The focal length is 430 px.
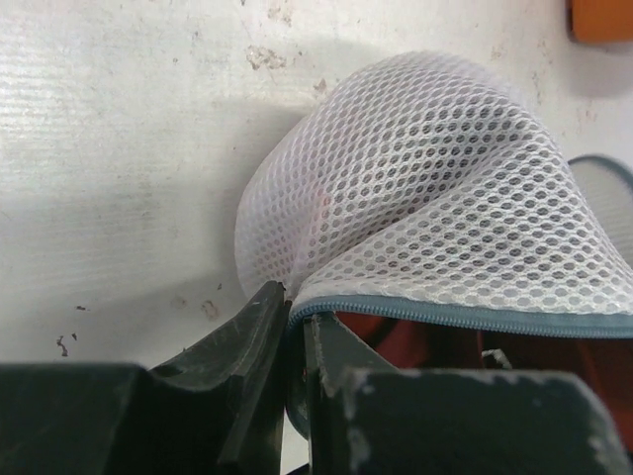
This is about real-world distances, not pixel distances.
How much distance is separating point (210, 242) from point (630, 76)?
0.536 metres

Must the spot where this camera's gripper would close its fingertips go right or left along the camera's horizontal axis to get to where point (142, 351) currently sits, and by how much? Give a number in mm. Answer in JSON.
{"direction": "left", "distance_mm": 68}

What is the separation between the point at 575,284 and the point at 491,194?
0.104 feet

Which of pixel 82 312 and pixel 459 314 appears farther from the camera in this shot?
pixel 82 312

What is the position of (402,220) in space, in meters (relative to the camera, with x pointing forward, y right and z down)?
(0.122, 0.024, -0.005)

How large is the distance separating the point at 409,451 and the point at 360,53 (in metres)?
0.243

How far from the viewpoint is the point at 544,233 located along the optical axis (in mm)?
115

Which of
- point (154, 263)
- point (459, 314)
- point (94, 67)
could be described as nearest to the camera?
point (459, 314)

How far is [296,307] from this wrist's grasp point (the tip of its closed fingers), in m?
0.036

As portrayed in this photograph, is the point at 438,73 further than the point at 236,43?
No

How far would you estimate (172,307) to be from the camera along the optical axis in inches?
7.48

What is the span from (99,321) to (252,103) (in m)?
0.118

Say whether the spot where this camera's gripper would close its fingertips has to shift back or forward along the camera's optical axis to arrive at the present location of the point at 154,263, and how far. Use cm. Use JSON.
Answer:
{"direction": "forward", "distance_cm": 3.4}

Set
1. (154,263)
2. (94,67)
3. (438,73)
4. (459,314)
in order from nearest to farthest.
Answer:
(459,314), (438,73), (94,67), (154,263)

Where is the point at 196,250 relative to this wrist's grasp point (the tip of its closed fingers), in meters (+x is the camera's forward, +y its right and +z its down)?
(0.045, -0.047, -0.013)

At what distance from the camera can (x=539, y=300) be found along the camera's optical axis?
0.110m

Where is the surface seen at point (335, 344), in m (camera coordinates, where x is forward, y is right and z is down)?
(0.089, 0.004, 0.022)

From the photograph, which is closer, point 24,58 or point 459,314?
point 459,314

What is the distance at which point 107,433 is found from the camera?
0.103 ft

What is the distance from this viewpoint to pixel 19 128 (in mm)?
148

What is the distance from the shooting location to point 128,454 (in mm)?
35

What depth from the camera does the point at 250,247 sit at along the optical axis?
16.5 cm

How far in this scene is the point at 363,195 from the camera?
0.129 meters

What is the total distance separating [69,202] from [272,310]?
10.1 centimetres

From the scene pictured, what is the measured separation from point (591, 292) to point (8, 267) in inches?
7.35

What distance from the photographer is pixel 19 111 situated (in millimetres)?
148

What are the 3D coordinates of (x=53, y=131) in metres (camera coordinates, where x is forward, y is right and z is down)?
(0.155, -0.097, -0.039)
